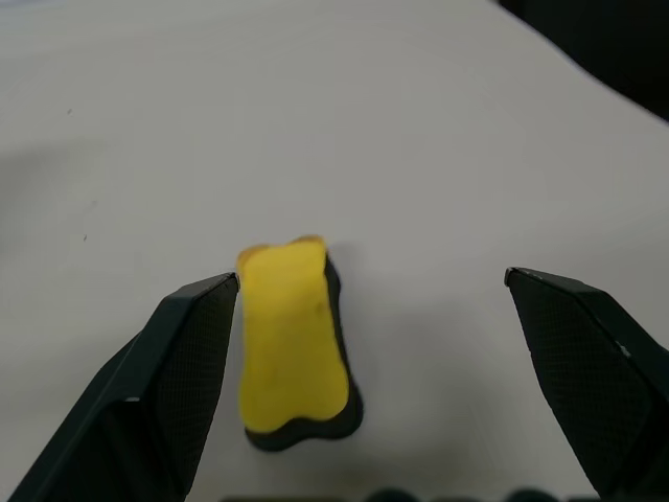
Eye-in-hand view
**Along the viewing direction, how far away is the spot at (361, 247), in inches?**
The spot at (361, 247) sits about 7.0 inches away.

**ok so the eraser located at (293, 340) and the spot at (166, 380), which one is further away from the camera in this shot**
The eraser located at (293, 340), it's more distant.

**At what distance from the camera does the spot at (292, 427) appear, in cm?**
Looks like 12.5 centimeters.

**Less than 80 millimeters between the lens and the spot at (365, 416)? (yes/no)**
no

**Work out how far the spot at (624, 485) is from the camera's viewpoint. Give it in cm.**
I'd say 6.6 centimeters.

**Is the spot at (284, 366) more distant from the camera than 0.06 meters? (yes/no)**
yes

